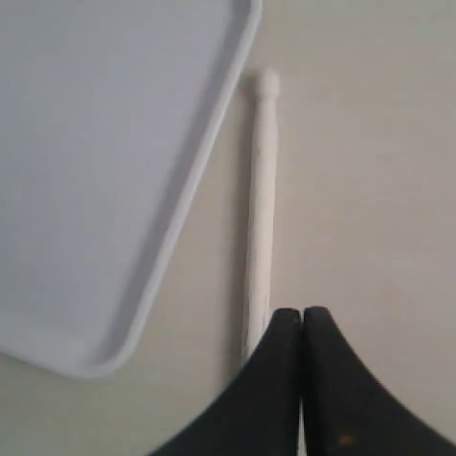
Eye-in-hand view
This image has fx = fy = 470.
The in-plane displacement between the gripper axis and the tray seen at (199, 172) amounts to 5 cm left and 0 cm up.
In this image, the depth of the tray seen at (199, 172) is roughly 27 cm.
